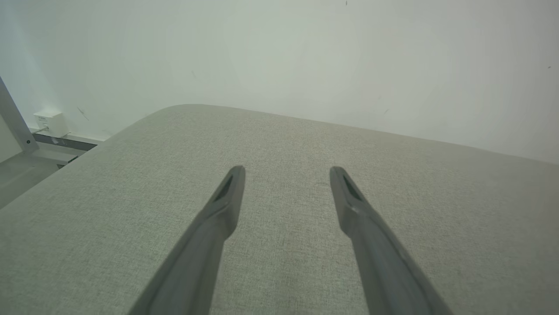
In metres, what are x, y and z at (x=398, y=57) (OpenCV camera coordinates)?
(0.312, -0.283, 0.545)

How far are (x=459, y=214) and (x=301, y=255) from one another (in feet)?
0.696

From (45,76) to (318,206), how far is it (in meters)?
1.049

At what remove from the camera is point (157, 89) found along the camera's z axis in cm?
67.6

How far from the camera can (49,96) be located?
740 millimetres

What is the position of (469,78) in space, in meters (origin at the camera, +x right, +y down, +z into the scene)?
(0.513, -0.234, 0.545)

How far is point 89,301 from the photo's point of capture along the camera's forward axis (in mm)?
157

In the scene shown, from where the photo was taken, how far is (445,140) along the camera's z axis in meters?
0.643

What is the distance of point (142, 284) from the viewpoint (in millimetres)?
171

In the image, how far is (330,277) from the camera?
188 millimetres

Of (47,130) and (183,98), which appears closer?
(183,98)

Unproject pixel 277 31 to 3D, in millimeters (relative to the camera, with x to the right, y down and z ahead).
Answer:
(-5, -351, 550)

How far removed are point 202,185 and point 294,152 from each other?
0.146 metres

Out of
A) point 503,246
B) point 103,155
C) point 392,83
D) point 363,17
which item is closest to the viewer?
point 503,246

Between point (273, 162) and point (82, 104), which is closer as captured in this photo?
point (273, 162)

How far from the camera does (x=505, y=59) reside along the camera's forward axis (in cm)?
50.9

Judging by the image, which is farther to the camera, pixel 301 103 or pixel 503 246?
pixel 301 103

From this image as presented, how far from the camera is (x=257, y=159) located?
31.0cm

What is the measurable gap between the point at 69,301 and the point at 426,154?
0.504 meters

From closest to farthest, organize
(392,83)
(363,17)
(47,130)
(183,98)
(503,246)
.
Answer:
(503,246) < (363,17) < (392,83) < (183,98) < (47,130)

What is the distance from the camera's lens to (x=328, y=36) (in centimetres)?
54.1

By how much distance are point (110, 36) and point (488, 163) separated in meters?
0.989

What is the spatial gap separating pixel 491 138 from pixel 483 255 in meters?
0.617
